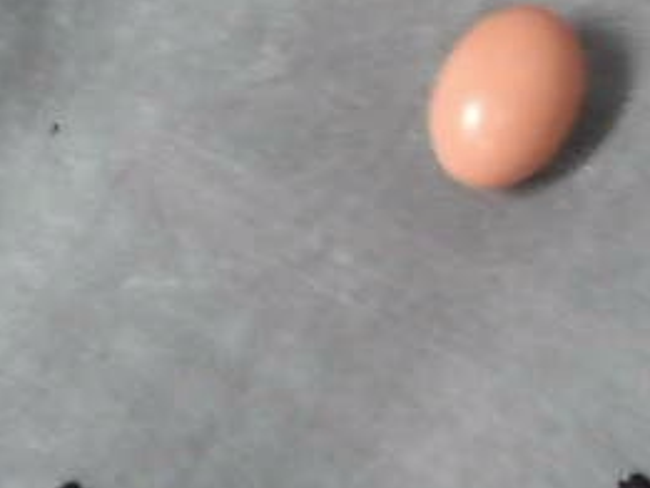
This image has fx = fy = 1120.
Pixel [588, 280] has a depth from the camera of 0.333 meters.
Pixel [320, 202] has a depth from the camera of 0.384 meters.
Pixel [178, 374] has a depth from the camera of 0.383 meters.
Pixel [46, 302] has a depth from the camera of 0.418 meters.
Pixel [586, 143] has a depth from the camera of 0.350 meters.
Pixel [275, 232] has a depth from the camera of 0.388 meters.
